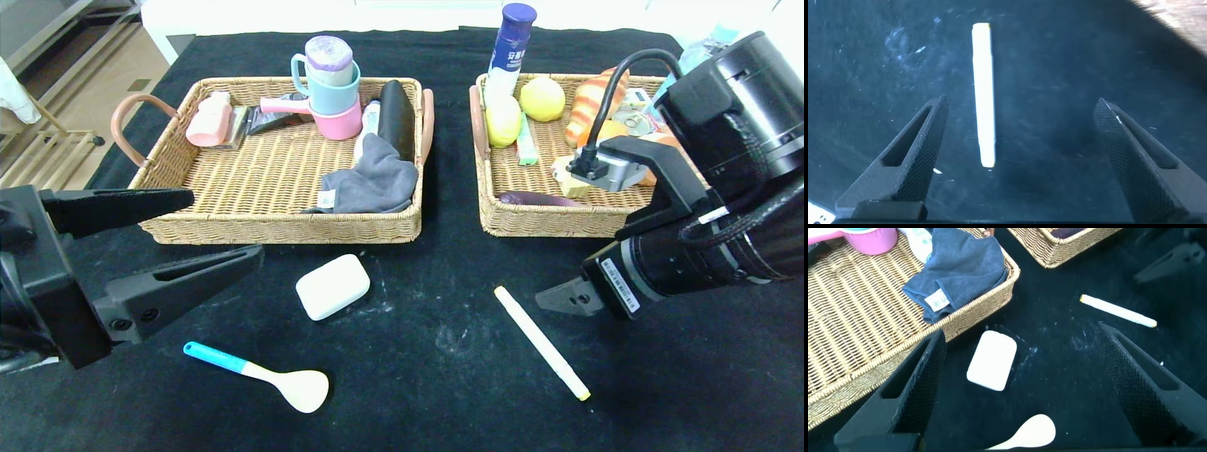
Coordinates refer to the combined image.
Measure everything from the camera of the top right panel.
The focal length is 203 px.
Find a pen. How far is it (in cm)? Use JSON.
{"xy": [984, 92], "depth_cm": 20.5}
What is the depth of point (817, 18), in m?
0.213
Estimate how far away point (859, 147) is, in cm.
26.8
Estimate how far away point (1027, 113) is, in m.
0.216
